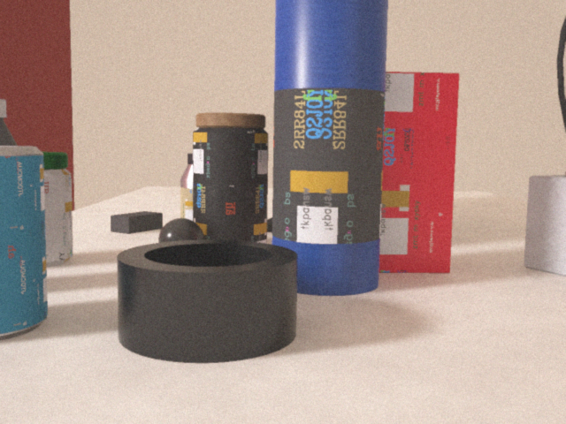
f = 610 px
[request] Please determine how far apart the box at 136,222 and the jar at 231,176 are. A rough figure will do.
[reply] 196 millimeters.
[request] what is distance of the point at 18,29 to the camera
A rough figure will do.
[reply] 4839 millimeters.
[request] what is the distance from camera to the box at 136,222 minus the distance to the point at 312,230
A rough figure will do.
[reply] 301 millimeters.
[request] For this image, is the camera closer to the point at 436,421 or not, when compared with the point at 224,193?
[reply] Yes.
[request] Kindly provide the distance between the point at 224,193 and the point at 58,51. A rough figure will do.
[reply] 5301 millimeters.
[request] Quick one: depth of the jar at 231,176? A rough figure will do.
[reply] 619 millimeters.
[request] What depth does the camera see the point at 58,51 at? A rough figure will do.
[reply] 5365 millimeters.
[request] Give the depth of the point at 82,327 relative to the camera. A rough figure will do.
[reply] 375 millimeters.
